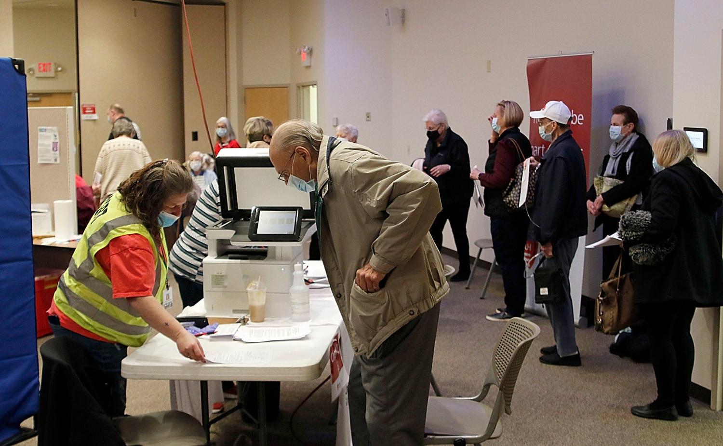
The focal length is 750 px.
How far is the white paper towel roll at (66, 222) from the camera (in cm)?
538.7
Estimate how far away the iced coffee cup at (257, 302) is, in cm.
285.5
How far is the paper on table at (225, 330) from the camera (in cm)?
276.2
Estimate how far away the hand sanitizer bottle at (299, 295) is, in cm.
288.9
